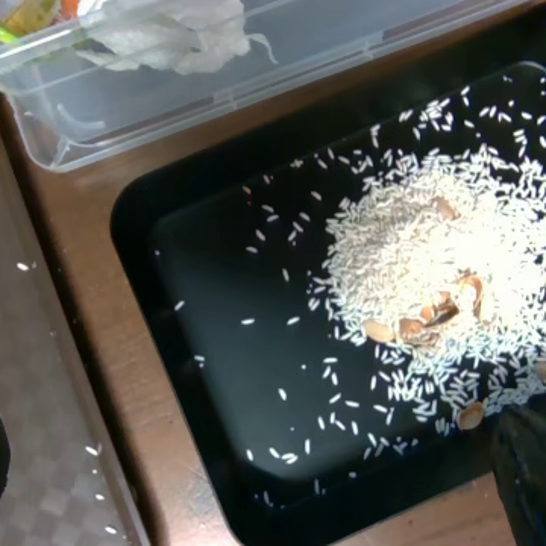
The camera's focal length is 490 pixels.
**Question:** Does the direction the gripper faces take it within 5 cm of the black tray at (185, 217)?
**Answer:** yes

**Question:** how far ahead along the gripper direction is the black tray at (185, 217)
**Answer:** 0.189 m

